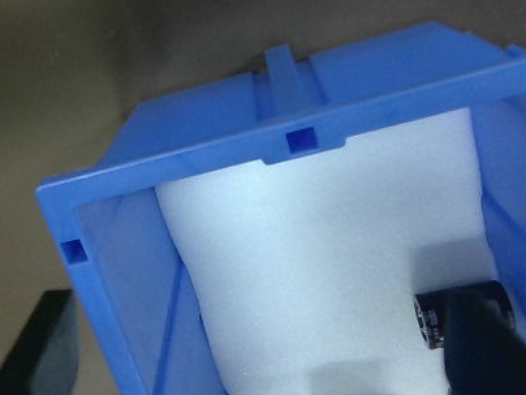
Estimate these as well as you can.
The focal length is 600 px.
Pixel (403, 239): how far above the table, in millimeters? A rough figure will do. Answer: 17
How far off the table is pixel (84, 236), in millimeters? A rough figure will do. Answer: 136
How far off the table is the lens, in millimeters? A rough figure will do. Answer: 339
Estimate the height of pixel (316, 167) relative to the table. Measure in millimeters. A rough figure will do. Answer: 17
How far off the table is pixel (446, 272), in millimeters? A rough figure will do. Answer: 18
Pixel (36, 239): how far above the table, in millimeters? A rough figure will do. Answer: 0
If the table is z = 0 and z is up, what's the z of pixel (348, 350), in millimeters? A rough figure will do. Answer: 18
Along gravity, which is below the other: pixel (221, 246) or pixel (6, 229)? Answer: pixel (6, 229)
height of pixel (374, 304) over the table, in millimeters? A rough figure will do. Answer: 17
